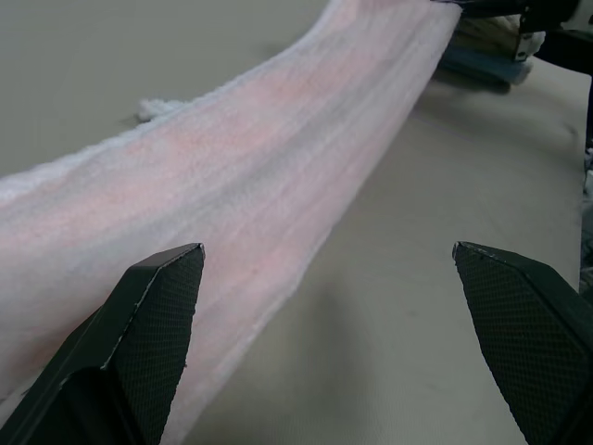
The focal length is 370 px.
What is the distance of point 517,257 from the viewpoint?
81mm

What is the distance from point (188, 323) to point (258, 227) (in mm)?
69

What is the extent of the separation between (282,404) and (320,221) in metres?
0.083

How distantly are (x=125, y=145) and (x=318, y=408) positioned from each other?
12.1cm

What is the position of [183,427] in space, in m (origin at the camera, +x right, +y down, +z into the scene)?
(-0.032, 0.059, 0.105)

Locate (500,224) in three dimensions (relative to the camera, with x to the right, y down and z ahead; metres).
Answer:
(0.114, 0.000, 0.203)

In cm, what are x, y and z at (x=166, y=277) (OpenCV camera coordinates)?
(-2.7, 1.1, 7.6)

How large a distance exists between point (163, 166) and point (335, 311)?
0.088m

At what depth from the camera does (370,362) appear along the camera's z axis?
13.2 cm

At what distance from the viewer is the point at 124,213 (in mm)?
120

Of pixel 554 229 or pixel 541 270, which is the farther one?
pixel 554 229

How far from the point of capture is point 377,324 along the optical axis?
0.143 m

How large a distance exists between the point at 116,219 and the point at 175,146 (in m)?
0.047

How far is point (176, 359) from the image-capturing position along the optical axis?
3.19 inches

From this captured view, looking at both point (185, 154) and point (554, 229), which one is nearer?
point (185, 154)

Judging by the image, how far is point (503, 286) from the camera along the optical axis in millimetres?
79

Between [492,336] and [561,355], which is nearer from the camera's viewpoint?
[561,355]

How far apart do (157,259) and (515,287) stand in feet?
0.251

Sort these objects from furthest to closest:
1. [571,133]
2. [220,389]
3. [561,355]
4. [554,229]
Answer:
1. [571,133]
2. [554,229]
3. [220,389]
4. [561,355]

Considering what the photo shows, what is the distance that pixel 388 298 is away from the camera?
152mm

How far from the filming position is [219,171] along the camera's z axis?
0.162 meters

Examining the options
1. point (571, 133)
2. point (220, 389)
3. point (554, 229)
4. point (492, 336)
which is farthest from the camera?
point (571, 133)

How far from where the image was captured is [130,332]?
0.061m
